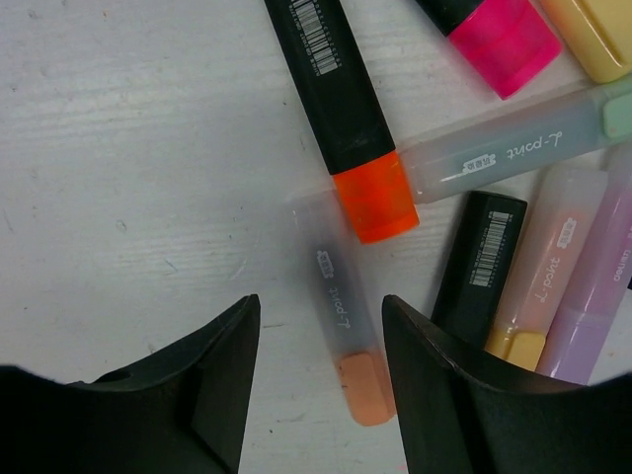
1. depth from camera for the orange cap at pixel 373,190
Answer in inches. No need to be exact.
The depth is 6 in.
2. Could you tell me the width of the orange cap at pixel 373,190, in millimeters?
Something like 26 mm.
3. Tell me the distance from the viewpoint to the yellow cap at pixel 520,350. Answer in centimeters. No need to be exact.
Roughly 17 cm.
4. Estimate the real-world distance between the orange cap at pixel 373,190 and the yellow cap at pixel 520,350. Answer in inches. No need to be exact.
It comes to 4 in.
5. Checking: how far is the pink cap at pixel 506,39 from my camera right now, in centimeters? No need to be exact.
Approximately 13 cm.
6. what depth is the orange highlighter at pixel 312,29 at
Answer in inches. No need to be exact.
Roughly 5 in.
